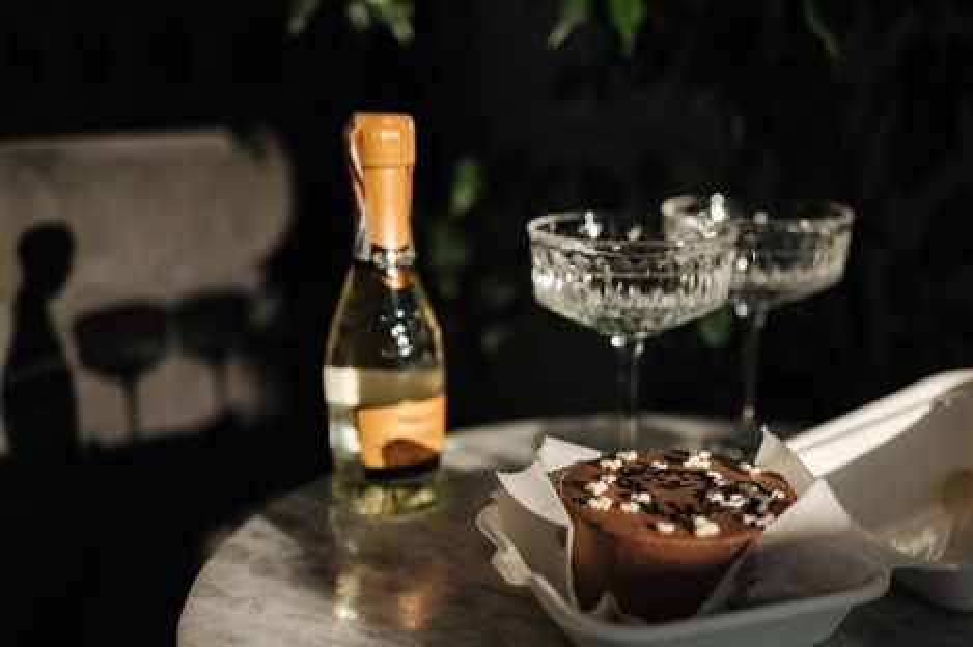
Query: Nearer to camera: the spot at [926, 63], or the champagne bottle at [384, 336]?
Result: the champagne bottle at [384, 336]
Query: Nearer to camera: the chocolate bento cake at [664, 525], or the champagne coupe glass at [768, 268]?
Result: the chocolate bento cake
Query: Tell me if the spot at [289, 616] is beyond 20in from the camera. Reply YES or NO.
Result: YES.
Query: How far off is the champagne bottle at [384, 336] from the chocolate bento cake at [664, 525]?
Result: My estimate is 22.3cm.
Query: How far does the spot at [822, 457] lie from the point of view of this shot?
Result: Approximately 84.5cm.
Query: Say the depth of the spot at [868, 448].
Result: 85.8cm or so.
